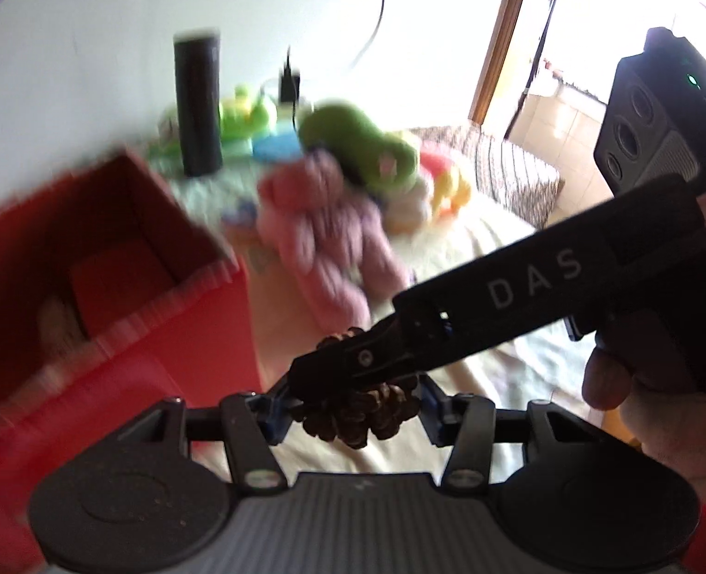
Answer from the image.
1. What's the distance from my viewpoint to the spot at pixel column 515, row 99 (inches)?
Roughly 51.0 inches.
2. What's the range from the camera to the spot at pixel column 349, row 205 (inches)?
Depth: 11.4 inches.
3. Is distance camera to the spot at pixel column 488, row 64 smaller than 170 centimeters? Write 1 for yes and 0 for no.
1
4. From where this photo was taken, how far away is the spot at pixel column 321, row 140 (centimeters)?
The spot at pixel column 321, row 140 sits about 30.4 centimeters away.
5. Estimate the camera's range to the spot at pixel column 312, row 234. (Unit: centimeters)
26.8 centimeters or so.
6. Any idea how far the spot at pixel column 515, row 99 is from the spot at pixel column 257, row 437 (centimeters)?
170.1 centimeters or so.
